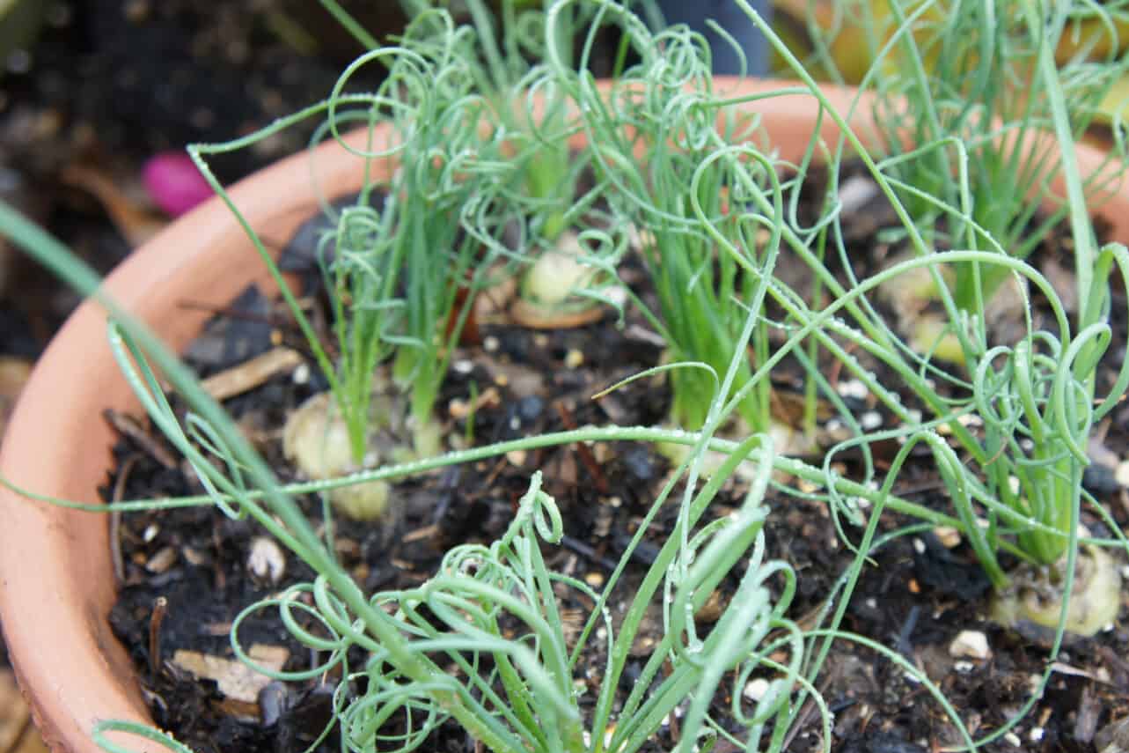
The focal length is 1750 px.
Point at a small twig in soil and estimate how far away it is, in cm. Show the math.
Position in the image: (118, 517)
Opposite edges: (115, 582), (124, 459)
Size in pixels = √((124 − 115)² + (582 − 459)²) = 123 px
Real size ≈ 2.6 cm
Distance from the camera = focal length × real size ÷ size in pixels = 1750 × 2.6 ÷ 123 = 37.0 cm
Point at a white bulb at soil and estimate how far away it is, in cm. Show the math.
Position in the image: (330, 458)
Opposite edges: (297, 409), (374, 519)
Size in pixels = √((374 − 297)² + (519 − 409)²) = 134 px
Real size ≈ 3.0 cm
Distance from the camera = focal length × real size ÷ size in pixels = 1750 × 3.0 ÷ 134 = 39.2 cm
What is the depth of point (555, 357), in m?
0.42
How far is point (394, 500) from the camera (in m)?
0.39
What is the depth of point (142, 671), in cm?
35.9
